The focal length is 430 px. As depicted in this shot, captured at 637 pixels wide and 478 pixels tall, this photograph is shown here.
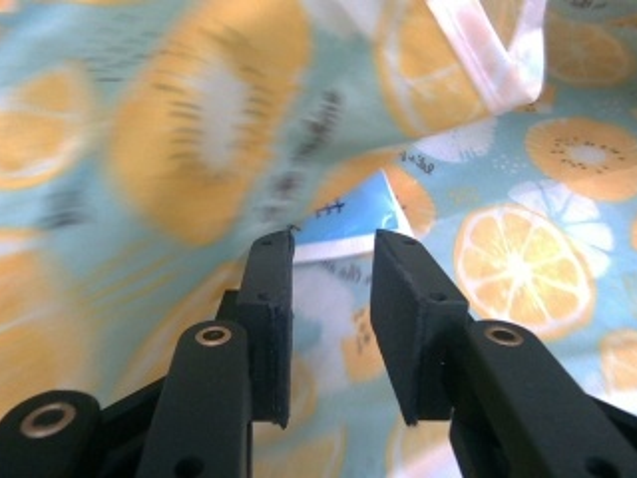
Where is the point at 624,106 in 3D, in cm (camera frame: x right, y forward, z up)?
(13.8, 20.3, 6.0)

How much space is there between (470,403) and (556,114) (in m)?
0.177

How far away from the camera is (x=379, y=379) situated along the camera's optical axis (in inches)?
5.50

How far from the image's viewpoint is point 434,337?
0.249 ft

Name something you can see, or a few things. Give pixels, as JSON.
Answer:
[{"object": "printed fabric", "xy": [172, 150]}]

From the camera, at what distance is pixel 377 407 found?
136 mm

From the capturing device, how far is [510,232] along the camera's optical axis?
0.555 ft

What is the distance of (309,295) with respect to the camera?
14.9cm

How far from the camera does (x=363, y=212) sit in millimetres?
167

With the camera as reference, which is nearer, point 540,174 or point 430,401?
point 430,401

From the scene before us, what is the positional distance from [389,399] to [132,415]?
93mm

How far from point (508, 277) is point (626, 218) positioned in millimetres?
58

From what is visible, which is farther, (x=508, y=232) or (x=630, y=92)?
(x=630, y=92)

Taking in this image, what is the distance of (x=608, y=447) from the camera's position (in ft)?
0.162

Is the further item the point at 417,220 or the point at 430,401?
the point at 417,220

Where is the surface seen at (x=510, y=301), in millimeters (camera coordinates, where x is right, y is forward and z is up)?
(67, 155, -22)

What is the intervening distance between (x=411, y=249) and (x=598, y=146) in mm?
142

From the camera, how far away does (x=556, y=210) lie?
0.175 m
